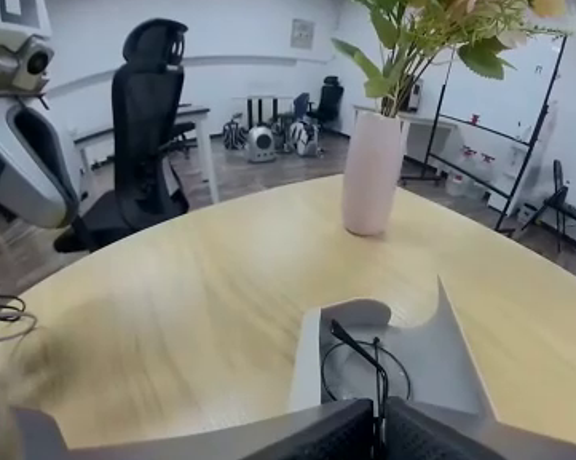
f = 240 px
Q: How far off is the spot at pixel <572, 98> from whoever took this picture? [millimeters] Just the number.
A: 1238
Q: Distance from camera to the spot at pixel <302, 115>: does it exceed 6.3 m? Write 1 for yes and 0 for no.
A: 0
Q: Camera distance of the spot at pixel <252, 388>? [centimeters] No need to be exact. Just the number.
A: 13
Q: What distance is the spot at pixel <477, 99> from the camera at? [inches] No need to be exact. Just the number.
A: 65
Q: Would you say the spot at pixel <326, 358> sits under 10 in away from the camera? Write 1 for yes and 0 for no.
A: 1
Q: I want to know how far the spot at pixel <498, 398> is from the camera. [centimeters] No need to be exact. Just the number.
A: 9
